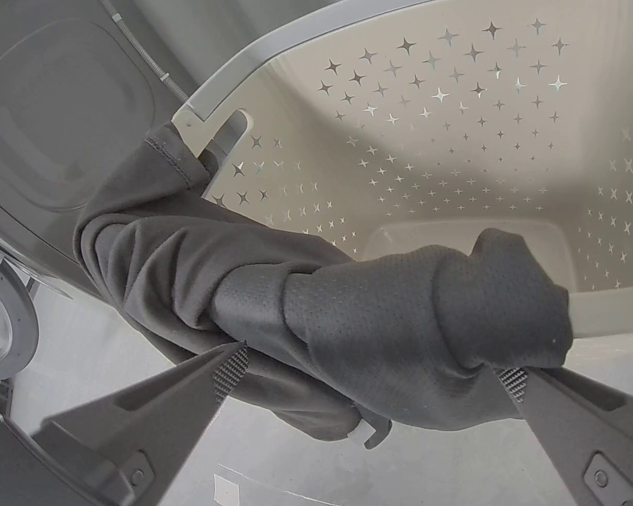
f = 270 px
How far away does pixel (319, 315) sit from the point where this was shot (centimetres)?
Approx. 8 cm.

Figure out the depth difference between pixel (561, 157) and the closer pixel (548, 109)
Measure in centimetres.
Approx. 3 cm.

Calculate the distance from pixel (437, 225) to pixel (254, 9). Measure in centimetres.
Approx. 57 cm.

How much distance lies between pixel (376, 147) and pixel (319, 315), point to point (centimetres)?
Approx. 30 cm.

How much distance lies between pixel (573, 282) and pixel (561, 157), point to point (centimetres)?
Approx. 18 cm.

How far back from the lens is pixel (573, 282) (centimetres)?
Approx. 26 cm.

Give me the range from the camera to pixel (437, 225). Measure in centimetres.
Approx. 42 cm.

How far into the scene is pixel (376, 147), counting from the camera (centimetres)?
Approx. 32 cm.

